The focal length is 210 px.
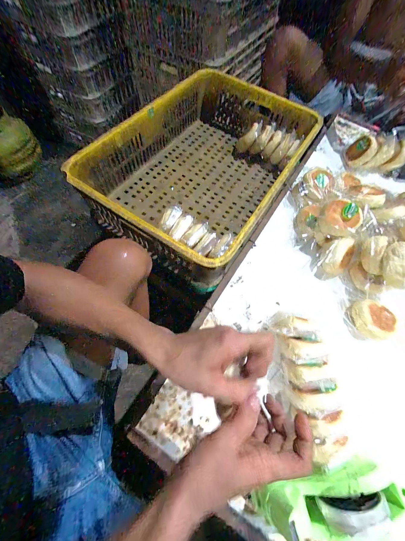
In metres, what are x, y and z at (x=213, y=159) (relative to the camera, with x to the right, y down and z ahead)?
(0.036, -0.358, 0.674)

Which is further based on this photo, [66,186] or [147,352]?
[66,186]

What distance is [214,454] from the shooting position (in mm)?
190

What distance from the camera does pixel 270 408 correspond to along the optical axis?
251 mm

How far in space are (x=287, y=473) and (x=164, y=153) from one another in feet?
2.510

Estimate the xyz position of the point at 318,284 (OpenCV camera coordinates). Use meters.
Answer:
(0.286, 0.034, 0.515)

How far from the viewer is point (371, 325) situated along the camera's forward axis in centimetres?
43.6

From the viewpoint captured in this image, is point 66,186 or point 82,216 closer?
point 66,186

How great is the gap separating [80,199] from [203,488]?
540mm

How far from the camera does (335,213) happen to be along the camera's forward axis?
482 millimetres

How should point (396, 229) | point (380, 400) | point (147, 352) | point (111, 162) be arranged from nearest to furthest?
1. point (147, 352)
2. point (380, 400)
3. point (396, 229)
4. point (111, 162)

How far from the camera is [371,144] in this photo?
0.635 meters

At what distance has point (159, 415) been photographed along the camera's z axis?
389mm

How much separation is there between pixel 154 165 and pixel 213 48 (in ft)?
1.194

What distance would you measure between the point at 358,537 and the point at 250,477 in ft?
1.121

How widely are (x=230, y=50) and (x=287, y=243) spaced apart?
65.9 centimetres

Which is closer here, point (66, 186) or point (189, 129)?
point (66, 186)

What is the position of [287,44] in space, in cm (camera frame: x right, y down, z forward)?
(29.1, -77.0, 71.5)

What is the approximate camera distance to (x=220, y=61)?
26.19 inches

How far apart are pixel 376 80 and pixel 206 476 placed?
1201 mm

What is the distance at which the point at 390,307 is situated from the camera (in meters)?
0.498

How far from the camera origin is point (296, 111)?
0.622 m

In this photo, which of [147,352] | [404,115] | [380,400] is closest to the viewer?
[147,352]
